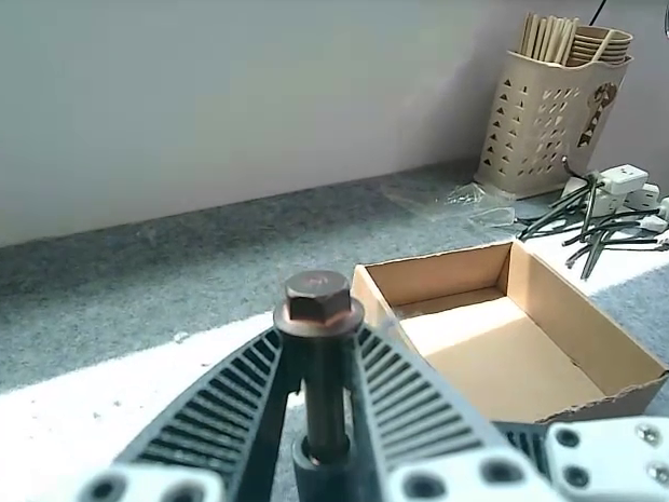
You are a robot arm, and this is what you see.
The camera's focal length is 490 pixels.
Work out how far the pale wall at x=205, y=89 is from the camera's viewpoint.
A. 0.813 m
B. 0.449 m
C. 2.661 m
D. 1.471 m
B
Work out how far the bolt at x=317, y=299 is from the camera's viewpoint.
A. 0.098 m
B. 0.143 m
A
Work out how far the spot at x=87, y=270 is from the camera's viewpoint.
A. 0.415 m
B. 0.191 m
A
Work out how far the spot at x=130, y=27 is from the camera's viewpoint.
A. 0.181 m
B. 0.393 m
B
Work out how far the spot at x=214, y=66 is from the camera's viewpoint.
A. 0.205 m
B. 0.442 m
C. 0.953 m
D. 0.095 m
B
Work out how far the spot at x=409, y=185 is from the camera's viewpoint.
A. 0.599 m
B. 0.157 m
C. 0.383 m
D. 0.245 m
A
